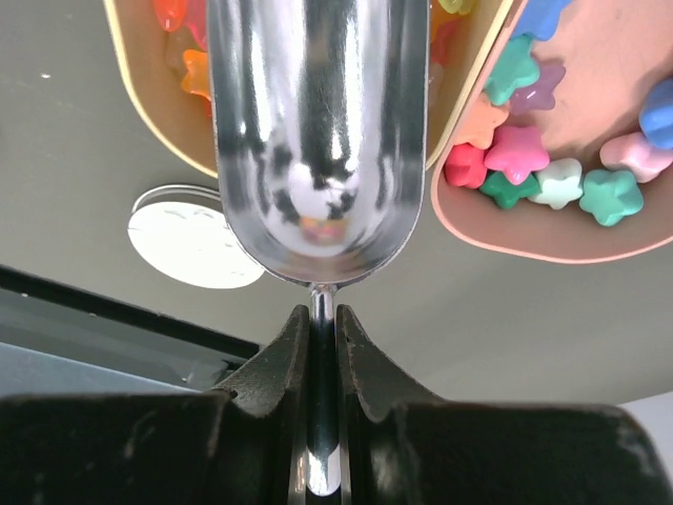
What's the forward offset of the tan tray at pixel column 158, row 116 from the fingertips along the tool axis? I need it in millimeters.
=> About 45 millimeters.
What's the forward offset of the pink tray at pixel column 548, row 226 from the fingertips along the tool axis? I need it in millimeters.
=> About 44 millimeters.
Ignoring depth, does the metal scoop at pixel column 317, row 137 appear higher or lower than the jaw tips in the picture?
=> Higher.
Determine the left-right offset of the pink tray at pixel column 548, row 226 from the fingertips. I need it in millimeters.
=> 96 millimeters right.
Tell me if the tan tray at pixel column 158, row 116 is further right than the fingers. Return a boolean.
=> False
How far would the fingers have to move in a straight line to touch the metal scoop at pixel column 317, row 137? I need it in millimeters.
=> About 72 millimeters.
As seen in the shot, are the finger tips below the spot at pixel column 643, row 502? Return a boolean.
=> False.
